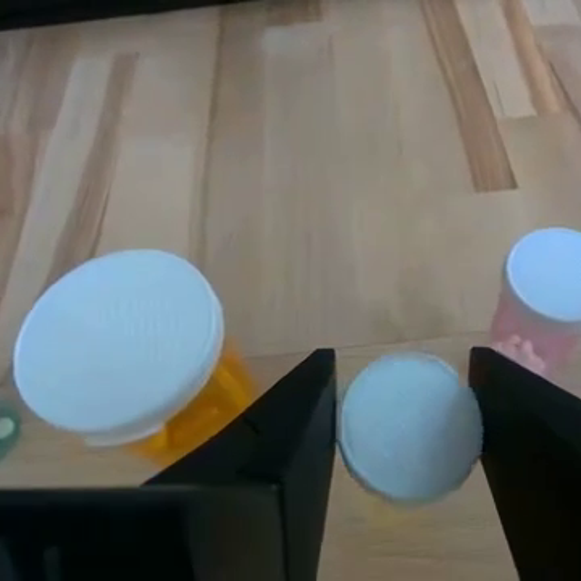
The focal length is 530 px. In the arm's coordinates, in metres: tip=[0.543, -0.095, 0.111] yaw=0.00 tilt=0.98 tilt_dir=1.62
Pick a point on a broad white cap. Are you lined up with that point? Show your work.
Broad white cap: pixel (120, 346)
Spot straight below the gripper: (413, 375)
Error right in the picture ~ -0.063 m
Error up in the picture ~ 0.007 m
Picture right, in the arm's axes = (cos(yaw), sin(yaw)) = (cos(0.00), sin(0.00)) = (1.000, 0.000)
Picture up, in the arm's axes = (-sin(yaw), cos(yaw)) = (0.000, 1.000)
Move = error right * picture right + error up * picture up = -0.063 * (1.000, 0.000) + 0.007 * (0.000, 1.000) = (-0.063, 0.007) m
New position = tip + move = (0.543, -0.095) + (-0.063, 0.007) = (0.480, -0.088) m
Distance to move = sqrt((-0.063)**2 + 0.007**2) = 0.063 m
Lined up (within 0.02 m)? 0.063 >= 0.02, so no
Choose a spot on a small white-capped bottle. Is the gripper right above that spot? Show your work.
Small white-capped bottle: pixel (409, 425)
Spot straight below the gripper: (413, 375)
Error right in the picture ~ -0.002 m
Error up in the picture ~ -0.015 m
Picture right, in the arm's axes = (cos(yaw), sin(yaw)) = (cos(0.00), sin(0.00)) = (1.000, 0.000)
Picture up, in the arm's axes = (-sin(yaw), cos(yaw)) = (0.000, 1.000)
Move = error right * picture right + error up * picture up = -0.002 * (1.000, 0.000) + (-0.015) * (0.000, 1.000) = (-0.002, -0.015) m
New position = tip + move = (0.543, -0.095) + (-0.002, -0.015) = (0.541, -0.110) m
Distance to move = sqrt((-0.002)**2 + (-0.015)**2) = 0.015 m
Lined up (within 0.02 m)? 0.015 < 0.02, so yes
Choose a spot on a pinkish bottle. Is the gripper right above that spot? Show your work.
Pinkish bottle: pixel (555, 289)
Spot straight below the gripper: (413, 375)
Error right in the picture ~ 0.034 m
Error up in the picture ~ 0.021 m
Picture right, in the arm's axes = (cos(yaw), sin(yaw)) = (cos(0.00), sin(0.00)) = (1.000, 0.000)
Picture up, in the arm's axes = (-sin(yaw), cos(yaw)) = (0.000, 1.000)
Move = error right * picture right + error up * picture up = 0.034 * (1.000, 0.000) + 0.021 * (0.000, 1.000) = (0.034, 0.021) m
New position = tip + move = (0.543, -0.095) + (0.034, 0.021) = (0.577, -0.074) m
Distance to move = sqrt(0.034**2 + 0.021**2) = 0.040 m
Lined up (within 0.02 m)? 0.040 >= 0.02, so no
